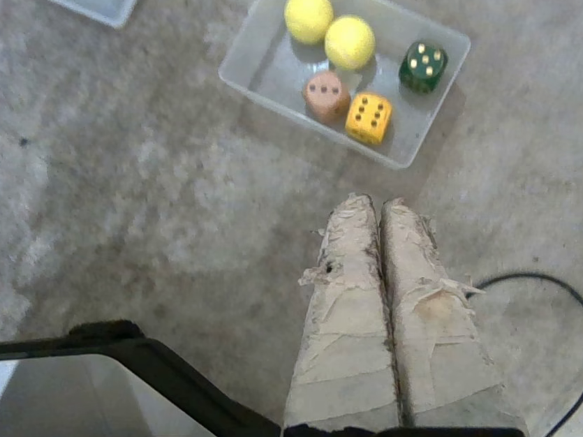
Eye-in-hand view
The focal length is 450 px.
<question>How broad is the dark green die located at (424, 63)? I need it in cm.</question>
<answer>5.1</answer>
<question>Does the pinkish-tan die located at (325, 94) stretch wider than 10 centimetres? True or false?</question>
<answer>False</answer>
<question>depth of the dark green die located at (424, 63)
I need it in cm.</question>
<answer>56.3</answer>
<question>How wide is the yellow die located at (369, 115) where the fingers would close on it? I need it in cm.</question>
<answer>5.3</answer>
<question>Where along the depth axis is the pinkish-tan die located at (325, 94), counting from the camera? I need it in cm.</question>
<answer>57.1</answer>
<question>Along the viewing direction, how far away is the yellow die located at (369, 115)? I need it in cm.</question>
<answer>56.8</answer>
